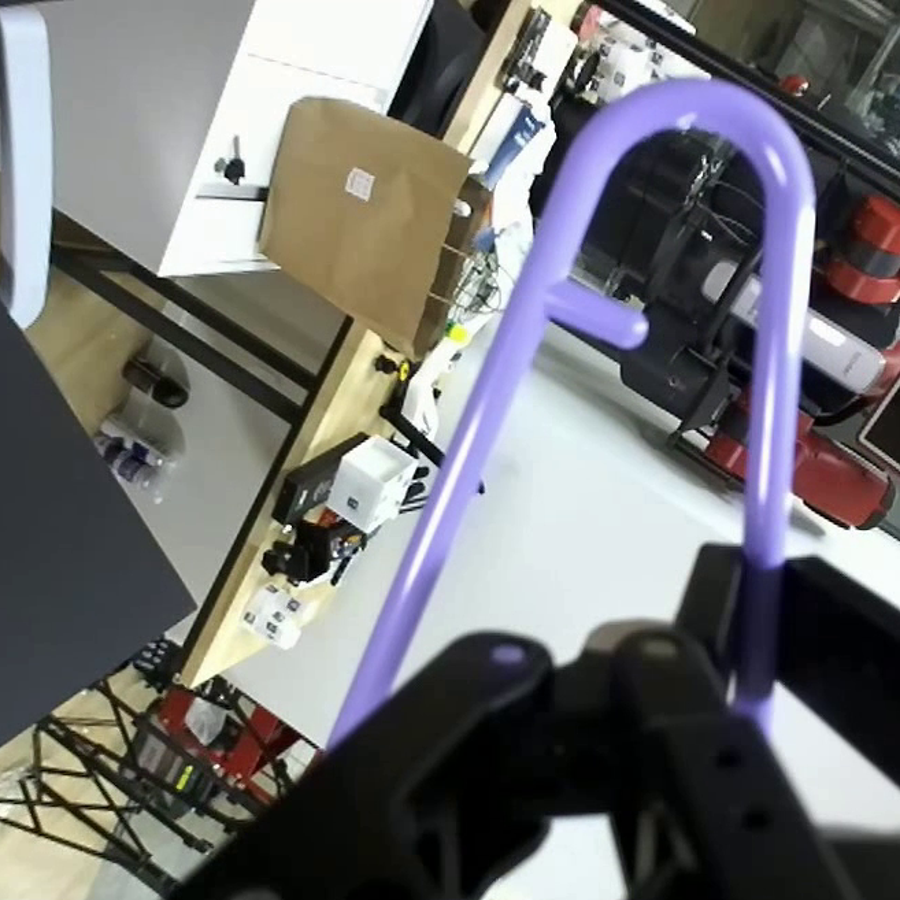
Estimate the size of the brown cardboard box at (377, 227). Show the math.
Actual size: about 28.4 cm
Opposite edges: (272, 187), (461, 260)
Size in pixels = sqrt((461 - 272)^2 + (260 - 187)^2) = 203 px
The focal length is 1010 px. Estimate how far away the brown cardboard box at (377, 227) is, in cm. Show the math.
Depth = focal length * actual size / size in pixels = 1010 * 28.4 / 203 = 141.3 cm
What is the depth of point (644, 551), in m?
2.179
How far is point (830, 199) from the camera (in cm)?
214.2
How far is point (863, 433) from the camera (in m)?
2.290
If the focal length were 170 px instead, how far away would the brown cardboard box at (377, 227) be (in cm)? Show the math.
Depth = focal length * actual size / size in pixels = 170 * 28.4 / 203 = 23.8 cm
